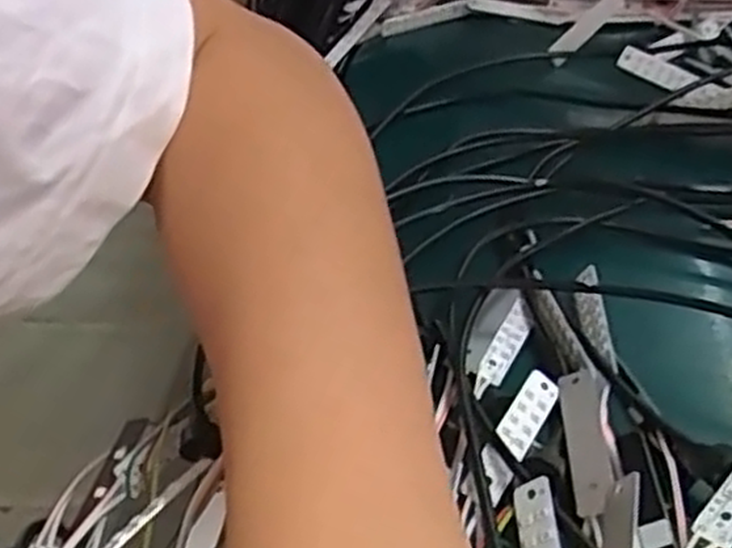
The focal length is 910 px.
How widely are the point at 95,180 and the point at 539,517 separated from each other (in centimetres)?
15.1

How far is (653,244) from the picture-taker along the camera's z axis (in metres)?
0.378

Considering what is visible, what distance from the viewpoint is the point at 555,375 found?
0.306m

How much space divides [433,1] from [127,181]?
0.373 meters

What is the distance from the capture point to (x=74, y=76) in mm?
231

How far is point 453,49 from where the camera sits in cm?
56.6

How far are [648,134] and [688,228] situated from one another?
0.256 feet

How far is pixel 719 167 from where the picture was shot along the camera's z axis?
41.8cm

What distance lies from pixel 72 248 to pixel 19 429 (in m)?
1.174

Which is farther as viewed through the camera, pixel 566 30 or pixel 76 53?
pixel 566 30

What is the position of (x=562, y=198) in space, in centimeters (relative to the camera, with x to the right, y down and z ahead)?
(8.7, -3.3, 40.0)

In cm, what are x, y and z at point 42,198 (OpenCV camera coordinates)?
(-8.3, -1.9, 24.0)

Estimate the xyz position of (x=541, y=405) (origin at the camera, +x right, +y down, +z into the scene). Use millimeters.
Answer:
(58, 44, 296)

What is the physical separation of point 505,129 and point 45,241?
275mm

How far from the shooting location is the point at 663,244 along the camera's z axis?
377 mm

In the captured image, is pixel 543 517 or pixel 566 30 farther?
pixel 566 30

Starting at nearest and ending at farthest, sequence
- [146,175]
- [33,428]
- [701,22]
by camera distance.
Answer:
1. [146,175]
2. [701,22]
3. [33,428]

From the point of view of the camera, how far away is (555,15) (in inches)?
22.73

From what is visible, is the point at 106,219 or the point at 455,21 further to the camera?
the point at 455,21

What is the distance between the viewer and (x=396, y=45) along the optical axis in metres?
0.569

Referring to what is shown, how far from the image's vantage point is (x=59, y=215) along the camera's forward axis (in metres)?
0.245

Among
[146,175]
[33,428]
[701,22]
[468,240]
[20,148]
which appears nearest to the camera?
[20,148]

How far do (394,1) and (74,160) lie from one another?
0.388 m
